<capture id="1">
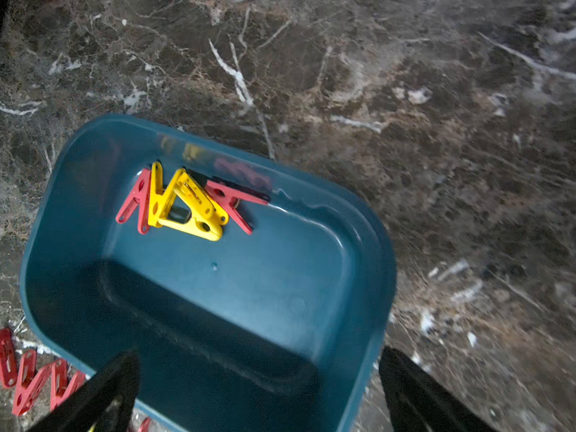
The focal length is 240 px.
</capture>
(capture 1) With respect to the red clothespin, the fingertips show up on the right side of the frame.
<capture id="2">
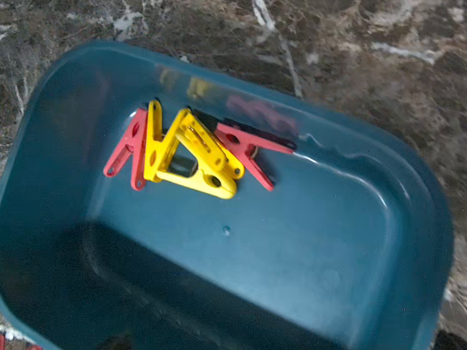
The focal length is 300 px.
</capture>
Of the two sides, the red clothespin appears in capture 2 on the left.
